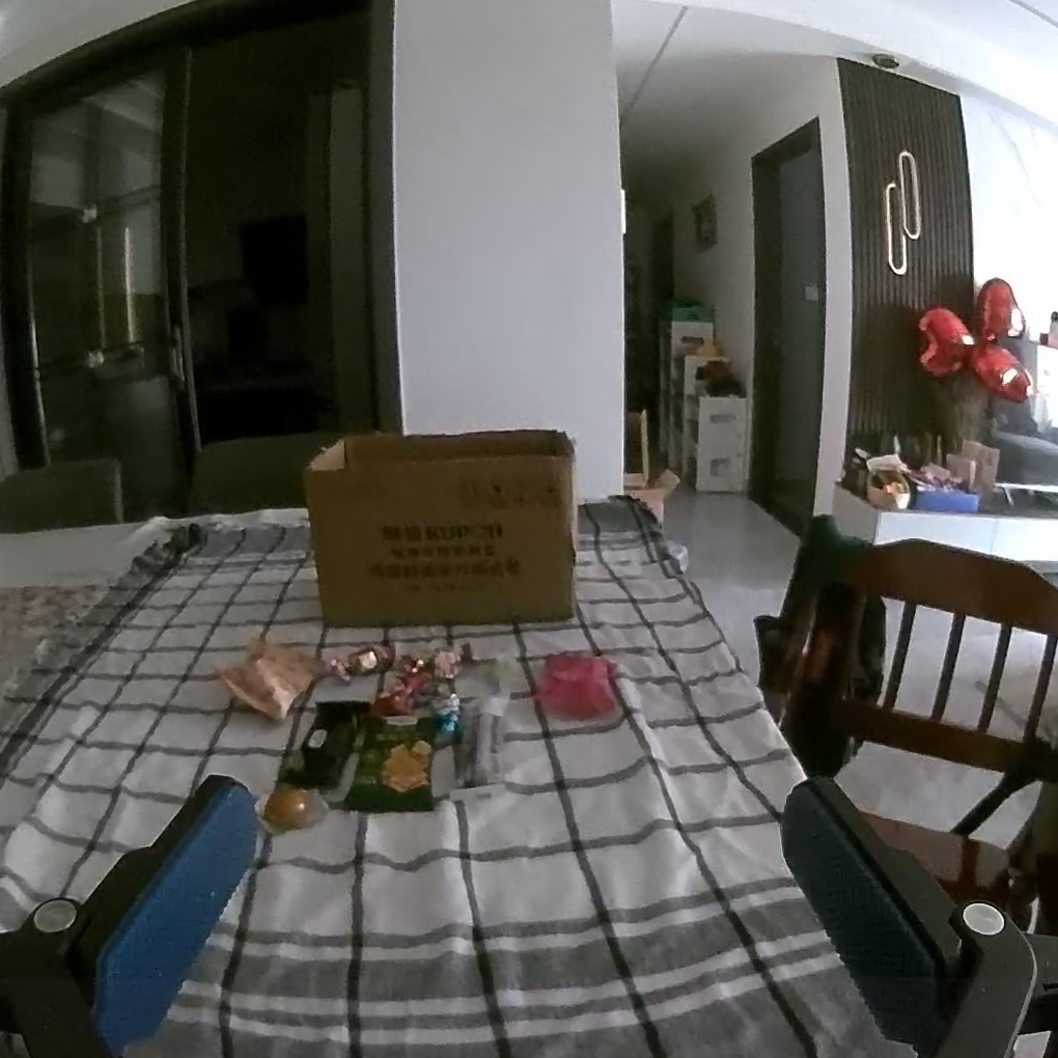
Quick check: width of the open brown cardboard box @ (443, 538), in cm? 23.1
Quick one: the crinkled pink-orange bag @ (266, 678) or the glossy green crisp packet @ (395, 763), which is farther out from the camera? crinkled pink-orange bag
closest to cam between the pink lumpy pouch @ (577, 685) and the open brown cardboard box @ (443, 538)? pink lumpy pouch
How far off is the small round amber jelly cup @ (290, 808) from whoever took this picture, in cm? 34.4
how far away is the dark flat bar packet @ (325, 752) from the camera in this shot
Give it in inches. 15.6
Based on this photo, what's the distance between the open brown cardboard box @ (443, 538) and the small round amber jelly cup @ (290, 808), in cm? 27.4
